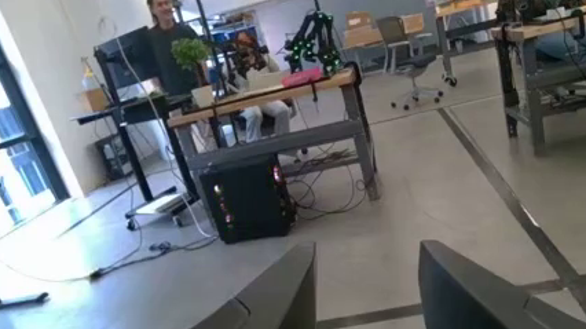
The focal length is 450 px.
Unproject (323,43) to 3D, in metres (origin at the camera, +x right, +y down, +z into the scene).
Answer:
(0.251, -0.947, 3.526)

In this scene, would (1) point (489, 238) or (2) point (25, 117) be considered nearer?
(1) point (489, 238)

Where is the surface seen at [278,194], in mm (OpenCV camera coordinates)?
(-82, 188, 2768)

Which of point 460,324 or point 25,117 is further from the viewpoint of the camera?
point 25,117

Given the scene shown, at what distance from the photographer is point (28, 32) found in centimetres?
462.6

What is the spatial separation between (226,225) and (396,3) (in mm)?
3246

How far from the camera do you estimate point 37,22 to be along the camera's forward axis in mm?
4737

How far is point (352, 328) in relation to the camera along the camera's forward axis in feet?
5.502

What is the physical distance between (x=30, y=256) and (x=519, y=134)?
3.835m

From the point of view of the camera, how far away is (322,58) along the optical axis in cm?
347.0

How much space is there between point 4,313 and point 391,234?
7.619ft

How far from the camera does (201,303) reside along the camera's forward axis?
2186 millimetres

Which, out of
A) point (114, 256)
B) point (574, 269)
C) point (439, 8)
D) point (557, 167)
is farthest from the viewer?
point (439, 8)

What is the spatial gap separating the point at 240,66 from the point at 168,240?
4.873 ft

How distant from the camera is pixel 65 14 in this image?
16.623 ft

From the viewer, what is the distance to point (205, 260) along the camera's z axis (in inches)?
105.23

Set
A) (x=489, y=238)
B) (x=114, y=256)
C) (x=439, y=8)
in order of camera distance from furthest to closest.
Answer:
(x=439, y=8) > (x=114, y=256) > (x=489, y=238)

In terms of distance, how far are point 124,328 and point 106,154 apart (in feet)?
11.244

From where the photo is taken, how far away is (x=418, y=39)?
486.2cm

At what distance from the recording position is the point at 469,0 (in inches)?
182.84

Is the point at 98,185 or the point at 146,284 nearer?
the point at 146,284

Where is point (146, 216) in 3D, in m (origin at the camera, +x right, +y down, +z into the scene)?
(-1.181, 0.428, 3.717)

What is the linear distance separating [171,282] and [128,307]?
0.245 meters
